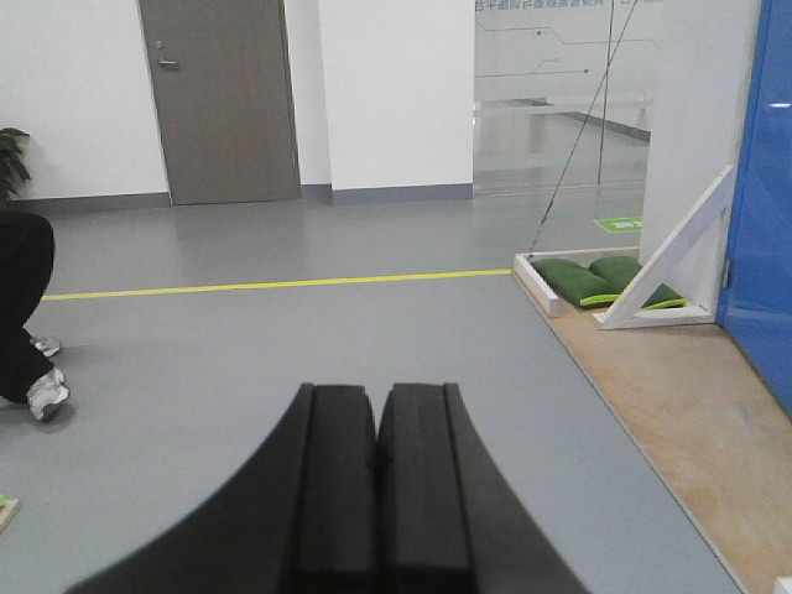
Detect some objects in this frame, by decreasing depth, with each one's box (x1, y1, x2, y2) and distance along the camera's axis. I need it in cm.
- gray door: [140, 0, 299, 204]; 409.0 cm
- green sandbag: [589, 256, 687, 309]; 251.2 cm
- green sandbag: [531, 259, 619, 309]; 240.4 cm
- white wooden frame: [594, 165, 735, 329]; 217.3 cm
- blue door: [718, 0, 792, 412]; 189.0 cm

